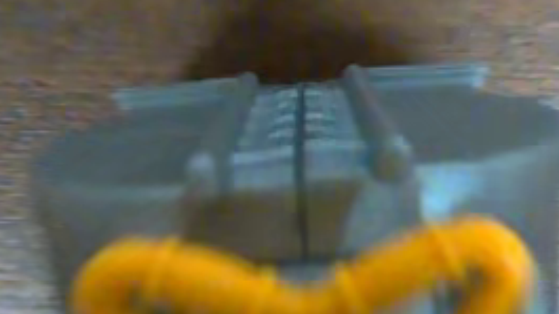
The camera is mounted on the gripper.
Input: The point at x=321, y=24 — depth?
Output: 0.112 metres
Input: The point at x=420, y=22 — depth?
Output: 0.111 metres
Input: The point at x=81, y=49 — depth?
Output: 0.115 metres
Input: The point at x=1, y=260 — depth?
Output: 0.125 metres
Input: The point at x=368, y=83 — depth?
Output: 0.103 metres
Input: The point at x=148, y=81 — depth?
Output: 0.116 metres
